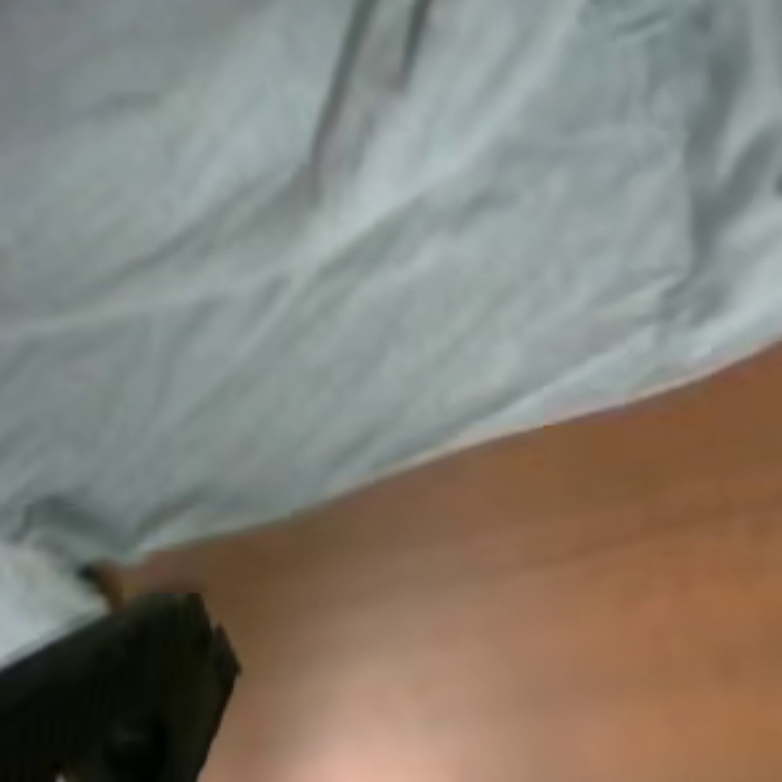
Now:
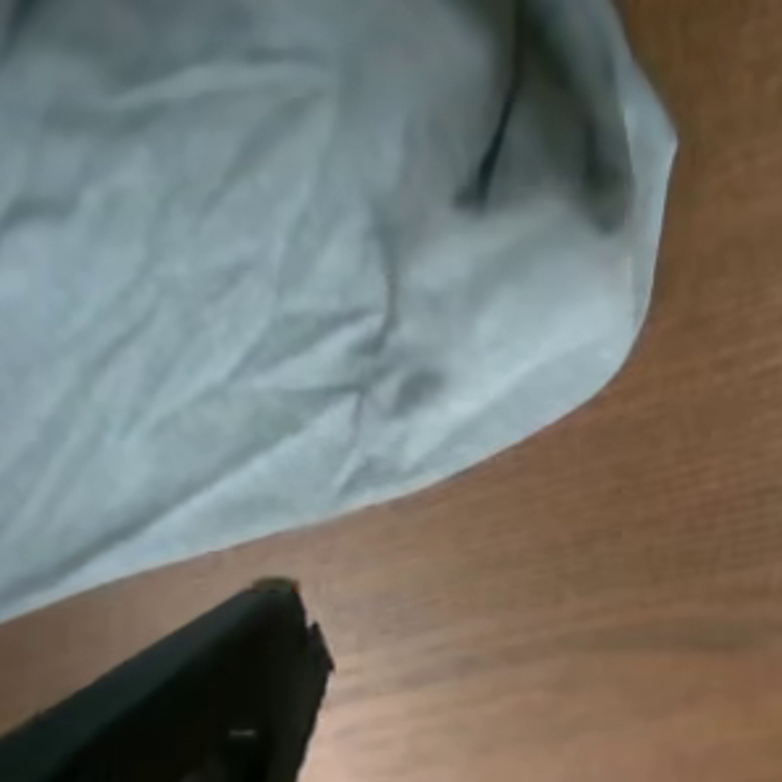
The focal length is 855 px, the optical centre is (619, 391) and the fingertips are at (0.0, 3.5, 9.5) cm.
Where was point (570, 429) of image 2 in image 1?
out of view
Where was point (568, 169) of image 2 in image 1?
out of view
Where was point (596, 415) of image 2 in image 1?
out of view
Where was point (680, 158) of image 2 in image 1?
out of view
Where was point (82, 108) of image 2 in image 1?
[533, 145]
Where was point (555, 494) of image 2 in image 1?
[773, 388]
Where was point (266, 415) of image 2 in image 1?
[601, 333]
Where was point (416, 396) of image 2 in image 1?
[702, 319]
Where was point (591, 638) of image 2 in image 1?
[781, 496]
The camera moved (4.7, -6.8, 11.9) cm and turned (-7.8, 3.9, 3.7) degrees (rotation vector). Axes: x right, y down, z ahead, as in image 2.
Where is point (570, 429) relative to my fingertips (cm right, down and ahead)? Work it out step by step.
Match in image 1: out of view, so can't triangulate
Depth by eye ≈ 18.0 cm
Right of the camera = (x - centre x) * depth / focal length = (570 - 619) * 18.0 / 855 = -1.0 cm
Down from the camera = (y - centre y) * depth / focal length = (429 - 391) * 18.0 / 855 = 0.8 cm
Offset = (right, down, depth) - fingertips = (-1.0, 0.8, 18.0) - (0.0, 3.5, 9.5) = (-1.0, -2.7, 8.5) cm
Between the fingers? no
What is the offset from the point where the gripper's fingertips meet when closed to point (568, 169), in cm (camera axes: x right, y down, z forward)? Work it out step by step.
Match in image 1: out of view, so can't triangulate
Depth by eye ≈ 15.5 cm
Right of the camera = (x - centre x) * depth / focal length = (568 - 619) * 15.5 / 855 = -0.9 cm
Down from the camera = (y - centre y) * depth / focal length = (169 - 391) * 15.5 / 855 = -4.0 cm
Offset = (right, down, depth) - fingertips = (-0.9, -4.0, 15.5) - (0.0, 3.5, 9.5) = (-0.9, -7.5, 6.0) cm
Between the fingers? no
